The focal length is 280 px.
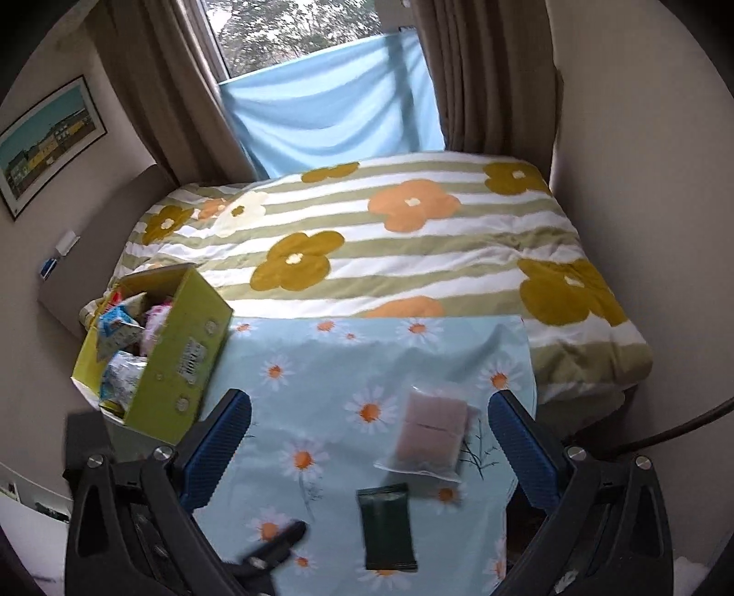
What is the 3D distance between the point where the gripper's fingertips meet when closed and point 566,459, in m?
0.091

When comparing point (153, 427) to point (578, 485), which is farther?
point (153, 427)

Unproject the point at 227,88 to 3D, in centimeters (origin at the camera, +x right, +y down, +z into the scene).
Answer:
(-65.3, -104.4, 87.9)

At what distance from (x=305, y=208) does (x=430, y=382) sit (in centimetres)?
73.8

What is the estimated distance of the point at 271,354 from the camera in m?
0.334

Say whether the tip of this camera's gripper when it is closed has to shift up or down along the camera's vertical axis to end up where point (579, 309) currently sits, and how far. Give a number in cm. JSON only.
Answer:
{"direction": "up", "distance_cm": 4.1}

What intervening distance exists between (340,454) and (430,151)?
975 mm

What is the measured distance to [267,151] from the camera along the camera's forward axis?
1155 mm

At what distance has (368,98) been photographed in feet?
3.039

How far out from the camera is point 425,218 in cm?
67.6

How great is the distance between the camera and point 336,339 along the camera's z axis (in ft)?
1.081

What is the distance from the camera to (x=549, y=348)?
1.191 ft

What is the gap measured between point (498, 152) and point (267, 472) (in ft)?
3.885

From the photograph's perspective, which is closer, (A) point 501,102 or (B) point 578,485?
(B) point 578,485

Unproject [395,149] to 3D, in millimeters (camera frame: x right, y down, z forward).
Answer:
(124, -722, 1098)

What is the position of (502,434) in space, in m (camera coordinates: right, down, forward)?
(0.052, 0.047, 0.092)

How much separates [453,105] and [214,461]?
1.132 meters

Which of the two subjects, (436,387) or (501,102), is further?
(501,102)

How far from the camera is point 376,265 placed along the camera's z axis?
622mm

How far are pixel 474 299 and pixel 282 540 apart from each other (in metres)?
0.440

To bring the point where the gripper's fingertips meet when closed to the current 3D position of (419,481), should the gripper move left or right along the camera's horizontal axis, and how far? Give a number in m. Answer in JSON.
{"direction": "right", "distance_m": 0.044}

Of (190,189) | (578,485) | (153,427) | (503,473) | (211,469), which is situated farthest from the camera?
(190,189)

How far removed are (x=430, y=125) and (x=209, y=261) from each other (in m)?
1.025

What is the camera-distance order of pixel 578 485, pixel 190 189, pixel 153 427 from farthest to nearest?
1. pixel 190 189
2. pixel 153 427
3. pixel 578 485

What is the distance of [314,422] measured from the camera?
26.9 centimetres

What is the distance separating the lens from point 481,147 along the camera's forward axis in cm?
90.1

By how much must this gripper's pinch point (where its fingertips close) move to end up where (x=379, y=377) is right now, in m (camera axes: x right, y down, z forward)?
(0.011, 0.031, 0.158)
